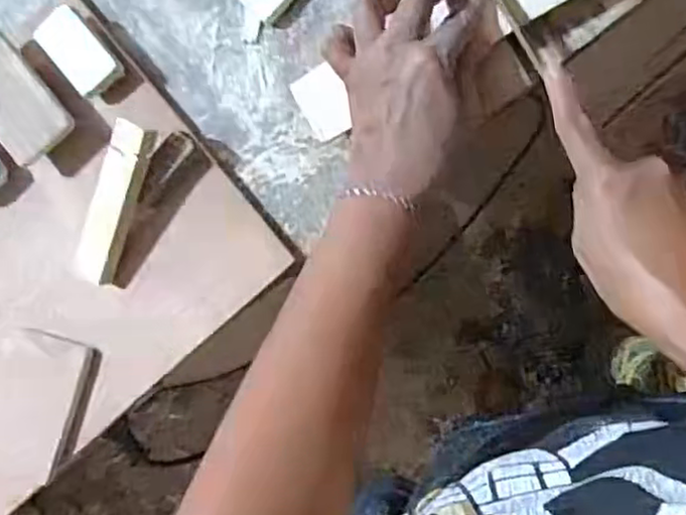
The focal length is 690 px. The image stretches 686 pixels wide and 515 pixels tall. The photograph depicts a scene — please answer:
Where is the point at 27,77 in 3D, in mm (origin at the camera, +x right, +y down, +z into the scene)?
(-196, -114, 441)

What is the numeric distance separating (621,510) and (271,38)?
0.336 meters

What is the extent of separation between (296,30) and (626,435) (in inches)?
11.99

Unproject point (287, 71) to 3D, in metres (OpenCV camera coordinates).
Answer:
(-0.035, -0.121, 0.441)

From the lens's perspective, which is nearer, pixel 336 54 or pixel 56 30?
pixel 336 54

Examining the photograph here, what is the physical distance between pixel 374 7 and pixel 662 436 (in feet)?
0.860

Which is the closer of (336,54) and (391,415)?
(336,54)

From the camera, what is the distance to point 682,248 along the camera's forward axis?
0.996 ft

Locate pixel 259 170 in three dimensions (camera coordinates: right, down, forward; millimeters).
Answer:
(-53, -56, 444)

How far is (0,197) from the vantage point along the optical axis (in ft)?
1.538

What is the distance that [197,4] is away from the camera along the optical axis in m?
0.450

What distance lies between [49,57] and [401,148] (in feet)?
0.788

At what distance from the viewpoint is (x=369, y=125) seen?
14.60 inches

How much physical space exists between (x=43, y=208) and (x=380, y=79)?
0.814ft

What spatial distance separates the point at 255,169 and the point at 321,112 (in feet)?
0.200

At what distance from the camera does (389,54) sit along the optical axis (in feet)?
1.183

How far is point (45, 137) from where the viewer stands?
1.438ft

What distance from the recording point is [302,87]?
0.413m

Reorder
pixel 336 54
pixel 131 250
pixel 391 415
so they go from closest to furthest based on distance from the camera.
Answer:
pixel 336 54 < pixel 131 250 < pixel 391 415

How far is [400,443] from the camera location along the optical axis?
498 mm

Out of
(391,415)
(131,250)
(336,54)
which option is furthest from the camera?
(391,415)

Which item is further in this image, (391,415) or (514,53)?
(391,415)

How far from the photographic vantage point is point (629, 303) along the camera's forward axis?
313mm
